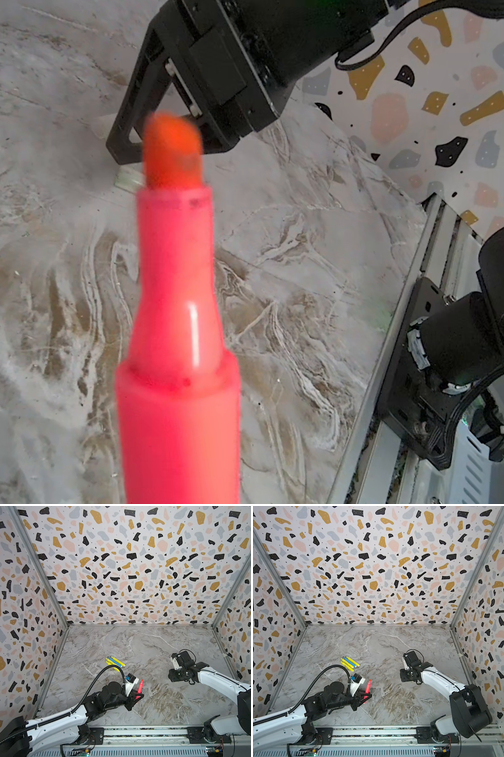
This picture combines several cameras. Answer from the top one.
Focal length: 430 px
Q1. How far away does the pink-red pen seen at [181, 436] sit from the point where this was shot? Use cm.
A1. 4.7cm

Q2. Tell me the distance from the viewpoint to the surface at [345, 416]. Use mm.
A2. 323mm

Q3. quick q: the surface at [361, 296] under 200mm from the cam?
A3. no

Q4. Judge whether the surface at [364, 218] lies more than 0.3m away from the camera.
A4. yes

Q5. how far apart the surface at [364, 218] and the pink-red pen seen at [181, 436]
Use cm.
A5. 48.8cm

